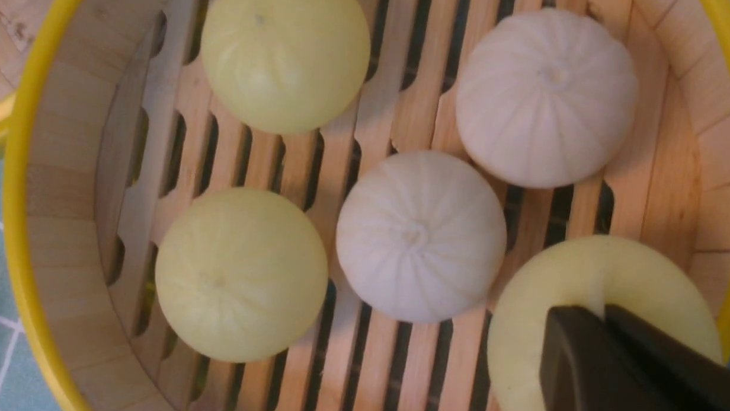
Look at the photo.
The spot at (666, 107) sits 16.7cm from the camera.
The depth of the spot at (532, 377) is 10.8cm.
The depth of the spot at (281, 131) exceeds that of the spot at (653, 367) by 9.3cm.
The spot at (671, 23) appears at a camera distance of 16.0cm.
Of the spot at (453, 110) and the spot at (503, 240), the more remote from the camera is the spot at (453, 110).
